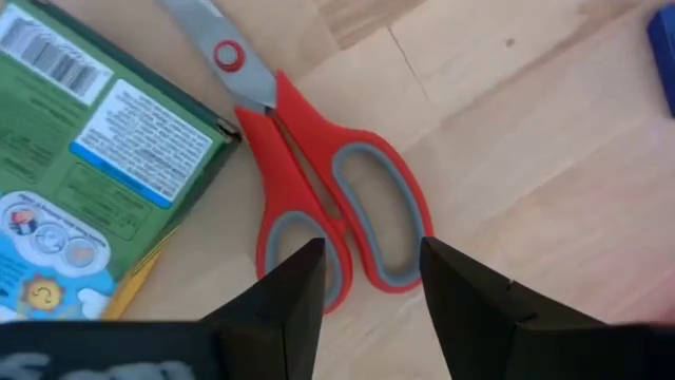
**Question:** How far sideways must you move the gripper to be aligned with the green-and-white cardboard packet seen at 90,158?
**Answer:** 86 mm left

